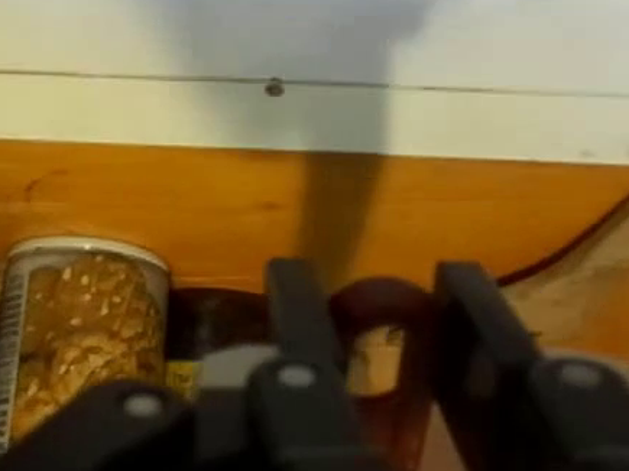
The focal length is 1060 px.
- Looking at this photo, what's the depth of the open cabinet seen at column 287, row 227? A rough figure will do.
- It's roughly 31 cm from the lens.
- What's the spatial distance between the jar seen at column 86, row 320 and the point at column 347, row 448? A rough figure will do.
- That's roughly 22 cm.
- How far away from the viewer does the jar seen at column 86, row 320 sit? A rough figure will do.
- It's about 31 cm away.
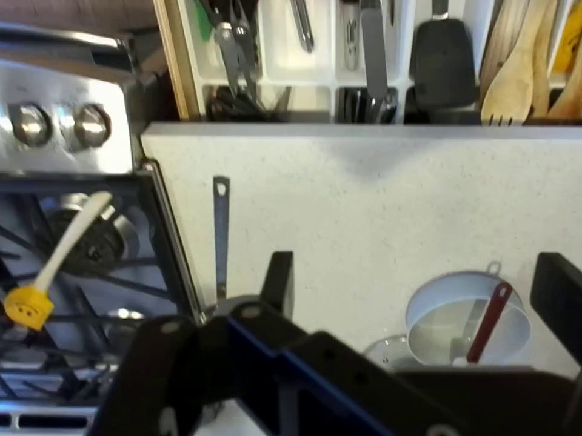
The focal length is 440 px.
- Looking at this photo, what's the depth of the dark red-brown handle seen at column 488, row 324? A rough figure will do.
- It's roughly 58 cm from the lens.
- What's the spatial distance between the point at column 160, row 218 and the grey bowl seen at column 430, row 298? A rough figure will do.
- That's roughly 39 cm.
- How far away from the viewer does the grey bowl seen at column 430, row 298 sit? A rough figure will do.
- It's about 61 cm away.
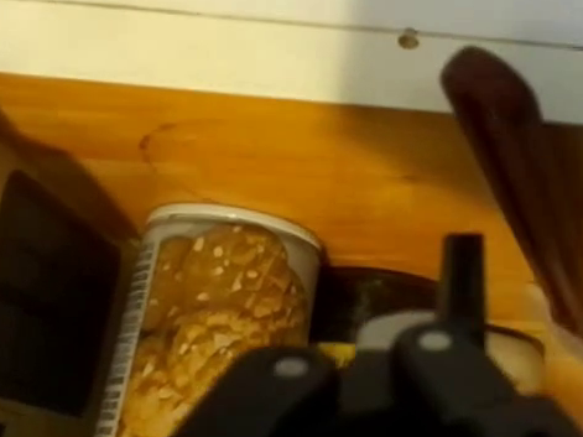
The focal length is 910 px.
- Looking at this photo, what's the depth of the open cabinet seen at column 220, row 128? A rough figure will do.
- It's roughly 21 cm from the lens.
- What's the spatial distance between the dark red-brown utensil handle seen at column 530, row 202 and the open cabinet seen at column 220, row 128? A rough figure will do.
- That's roughly 7 cm.
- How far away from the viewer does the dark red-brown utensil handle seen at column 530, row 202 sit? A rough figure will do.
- It's about 19 cm away.
